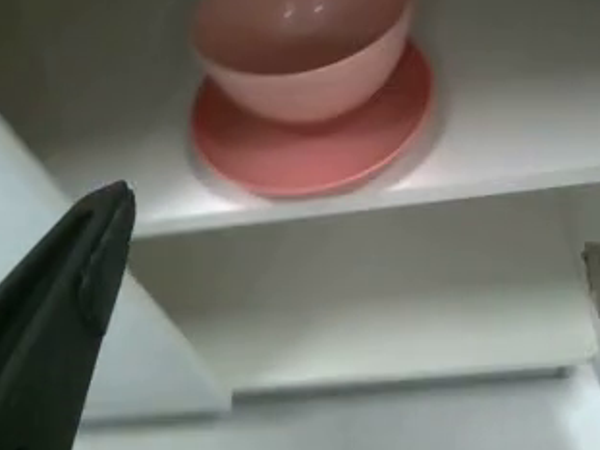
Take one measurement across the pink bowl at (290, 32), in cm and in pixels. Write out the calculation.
True size ≈ 14.0 cm
Edges: (191, 32), (408, 32)
Apparent size = 408 - 191 = 217 px
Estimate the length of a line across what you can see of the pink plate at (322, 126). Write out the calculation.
True size ≈ 15.2 cm
Edges: (197, 148), (427, 108)
Apparent size = √((427 - 197)² + (148 - 108)²) = 233 px
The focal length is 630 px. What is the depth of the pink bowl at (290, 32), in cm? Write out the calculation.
Distance = focal length · true size / apparent size = 630 · 14.0 / 217 = 40.6 cm
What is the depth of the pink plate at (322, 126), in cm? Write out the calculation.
Distance = focal length · true size / apparent size = 630 · 15.2 / 233 = 41.1 cm
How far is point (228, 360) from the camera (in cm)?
65.0
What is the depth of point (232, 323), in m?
0.671
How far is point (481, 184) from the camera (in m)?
0.381
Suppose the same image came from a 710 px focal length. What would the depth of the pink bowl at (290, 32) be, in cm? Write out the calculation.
Distance = focal length · true size / apparent size = 710 · 14.0 / 217 = 45.8 cm
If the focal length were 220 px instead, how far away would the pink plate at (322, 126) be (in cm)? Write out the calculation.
Distance = focal length · true size / apparent size = 220 · 15.2 / 233 = 14.4 cm
